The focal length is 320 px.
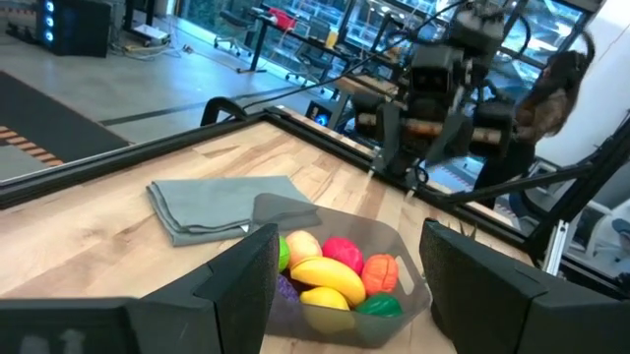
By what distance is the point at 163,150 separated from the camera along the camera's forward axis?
0.519 meters

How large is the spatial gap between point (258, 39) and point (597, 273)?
4769 millimetres

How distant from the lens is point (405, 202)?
0.726m

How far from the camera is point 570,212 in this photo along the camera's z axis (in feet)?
2.271

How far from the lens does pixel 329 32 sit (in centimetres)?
412.1

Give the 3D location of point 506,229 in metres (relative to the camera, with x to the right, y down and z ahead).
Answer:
(0.465, 0.122, 0.782)

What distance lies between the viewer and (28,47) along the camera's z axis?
9.014ft

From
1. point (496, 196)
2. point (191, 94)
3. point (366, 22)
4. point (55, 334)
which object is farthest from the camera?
point (366, 22)

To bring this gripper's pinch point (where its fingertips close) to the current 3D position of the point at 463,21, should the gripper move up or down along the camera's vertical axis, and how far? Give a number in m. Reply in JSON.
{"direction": "up", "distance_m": 0.206}

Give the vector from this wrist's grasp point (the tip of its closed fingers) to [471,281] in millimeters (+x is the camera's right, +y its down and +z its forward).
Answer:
(26, 5, -35)

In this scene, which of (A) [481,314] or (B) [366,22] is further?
(B) [366,22]

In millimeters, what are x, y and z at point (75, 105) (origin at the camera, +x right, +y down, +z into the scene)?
(-1724, -530, 2240)

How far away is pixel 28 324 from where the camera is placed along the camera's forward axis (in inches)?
1.42

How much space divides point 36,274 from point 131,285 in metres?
0.076

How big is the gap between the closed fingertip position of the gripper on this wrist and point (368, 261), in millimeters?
296

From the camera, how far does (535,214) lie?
2.173 metres

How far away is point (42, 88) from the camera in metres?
2.270

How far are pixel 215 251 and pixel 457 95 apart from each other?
13.55 inches

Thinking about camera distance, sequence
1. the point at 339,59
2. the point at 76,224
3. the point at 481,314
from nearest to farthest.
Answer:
the point at 481,314 < the point at 76,224 < the point at 339,59

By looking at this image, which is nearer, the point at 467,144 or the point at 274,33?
the point at 467,144

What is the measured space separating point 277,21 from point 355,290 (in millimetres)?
4616

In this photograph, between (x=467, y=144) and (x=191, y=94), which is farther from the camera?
(x=191, y=94)

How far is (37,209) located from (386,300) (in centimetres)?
38.7

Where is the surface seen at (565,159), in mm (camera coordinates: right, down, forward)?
(2925, -243, 3730)

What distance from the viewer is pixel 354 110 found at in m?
0.417

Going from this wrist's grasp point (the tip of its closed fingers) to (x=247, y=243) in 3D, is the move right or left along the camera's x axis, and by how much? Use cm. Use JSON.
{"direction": "left", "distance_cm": 2.9}

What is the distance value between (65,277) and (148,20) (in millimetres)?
4723
